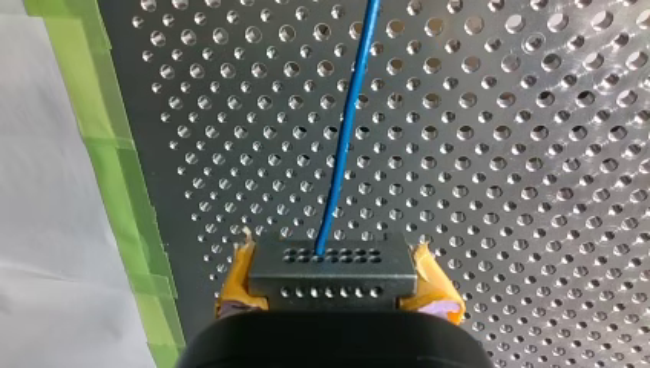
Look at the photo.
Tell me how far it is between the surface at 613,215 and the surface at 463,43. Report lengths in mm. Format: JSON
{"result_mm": 142}
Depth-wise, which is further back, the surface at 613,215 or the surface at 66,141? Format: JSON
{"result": "surface at 66,141"}
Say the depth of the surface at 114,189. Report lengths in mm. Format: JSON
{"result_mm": 349}
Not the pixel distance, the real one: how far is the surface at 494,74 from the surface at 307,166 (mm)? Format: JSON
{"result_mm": 125}
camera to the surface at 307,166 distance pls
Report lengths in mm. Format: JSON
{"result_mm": 304}
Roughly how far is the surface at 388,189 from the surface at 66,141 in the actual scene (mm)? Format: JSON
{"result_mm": 234}
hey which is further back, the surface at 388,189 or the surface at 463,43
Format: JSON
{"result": "surface at 388,189"}
